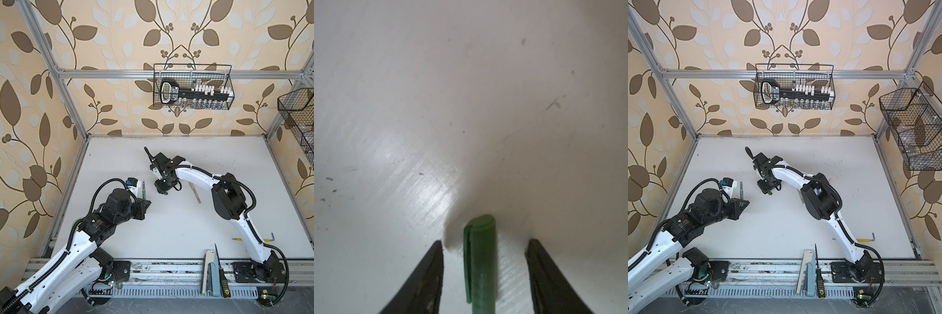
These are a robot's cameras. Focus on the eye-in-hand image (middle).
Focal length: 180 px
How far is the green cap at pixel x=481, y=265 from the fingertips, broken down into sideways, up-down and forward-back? Left 0.1 centimetres; down 0.4 centimetres; back 0.5 centimetres.
